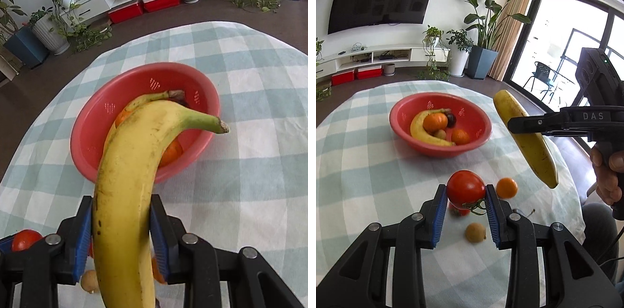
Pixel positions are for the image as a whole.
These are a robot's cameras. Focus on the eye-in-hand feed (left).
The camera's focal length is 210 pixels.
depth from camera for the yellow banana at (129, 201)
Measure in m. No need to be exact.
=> 0.10 metres
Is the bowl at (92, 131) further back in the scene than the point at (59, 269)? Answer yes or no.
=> yes
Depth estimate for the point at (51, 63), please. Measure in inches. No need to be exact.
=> 77 inches
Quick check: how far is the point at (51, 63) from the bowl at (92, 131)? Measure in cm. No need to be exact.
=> 221 centimetres
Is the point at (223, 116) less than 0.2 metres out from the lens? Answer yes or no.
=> no
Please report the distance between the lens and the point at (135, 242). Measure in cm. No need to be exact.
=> 10 centimetres
